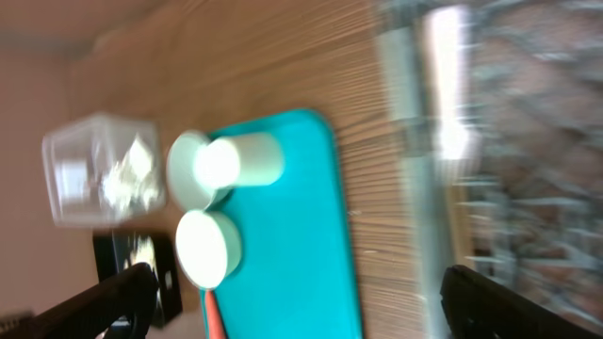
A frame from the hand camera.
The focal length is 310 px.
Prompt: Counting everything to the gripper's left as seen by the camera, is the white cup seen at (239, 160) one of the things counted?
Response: yes

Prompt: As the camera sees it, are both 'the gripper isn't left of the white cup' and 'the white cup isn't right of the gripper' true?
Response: yes

